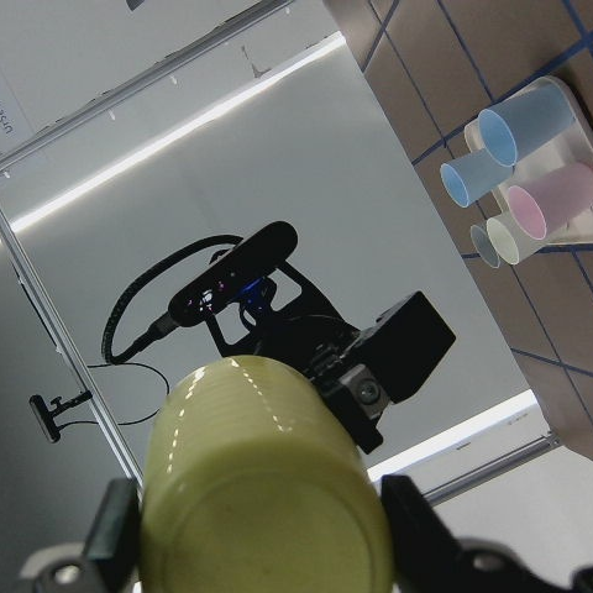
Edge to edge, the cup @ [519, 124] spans 6.5 cm.
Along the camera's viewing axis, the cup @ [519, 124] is 65.6 cm out.
